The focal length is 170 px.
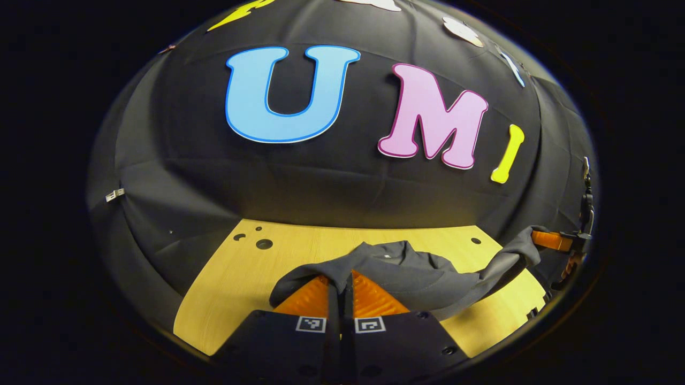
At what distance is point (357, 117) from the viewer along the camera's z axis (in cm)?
37.6

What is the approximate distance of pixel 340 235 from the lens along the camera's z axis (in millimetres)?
574

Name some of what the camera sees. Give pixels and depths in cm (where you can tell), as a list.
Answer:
- wooden worktop (235, 283): 30.7 cm
- grey garment (423, 272)

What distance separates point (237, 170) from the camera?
0.421 meters

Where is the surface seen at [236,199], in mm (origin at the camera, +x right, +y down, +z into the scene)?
(-352, 14, 495)

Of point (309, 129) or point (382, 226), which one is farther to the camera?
point (382, 226)

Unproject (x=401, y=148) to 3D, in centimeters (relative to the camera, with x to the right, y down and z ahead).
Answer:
(15.7, -14.3, 42.2)

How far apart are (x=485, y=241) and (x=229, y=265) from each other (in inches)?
38.33

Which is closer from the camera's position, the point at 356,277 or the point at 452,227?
the point at 356,277

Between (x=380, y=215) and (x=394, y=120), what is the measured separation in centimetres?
35.4

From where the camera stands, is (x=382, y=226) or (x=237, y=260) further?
(x=382, y=226)

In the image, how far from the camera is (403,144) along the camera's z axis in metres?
0.415

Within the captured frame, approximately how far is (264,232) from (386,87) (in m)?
0.618

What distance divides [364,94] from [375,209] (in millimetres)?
394

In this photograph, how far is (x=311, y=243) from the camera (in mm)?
519

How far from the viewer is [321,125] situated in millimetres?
375

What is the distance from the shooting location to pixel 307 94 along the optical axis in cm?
33.1

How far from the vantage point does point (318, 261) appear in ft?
1.456
